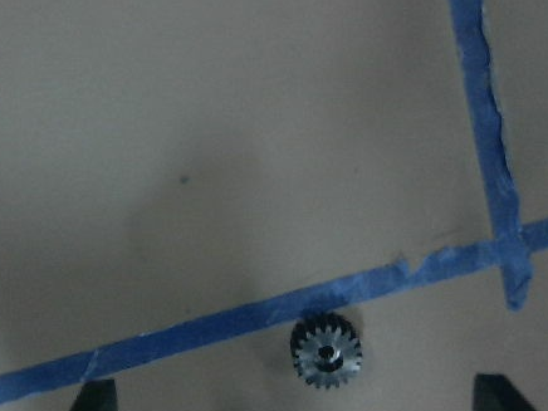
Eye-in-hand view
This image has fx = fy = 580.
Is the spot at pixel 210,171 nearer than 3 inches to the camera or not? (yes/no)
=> No
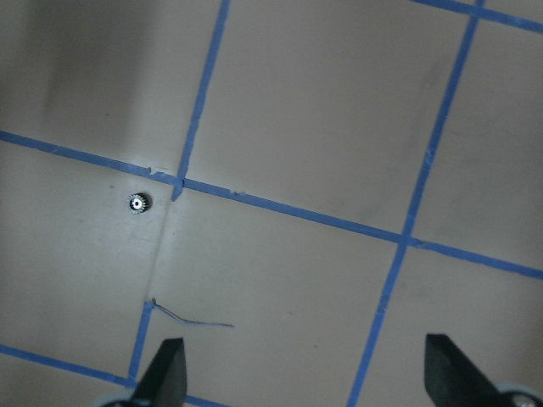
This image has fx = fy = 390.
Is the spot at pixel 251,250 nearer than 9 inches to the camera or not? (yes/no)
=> No
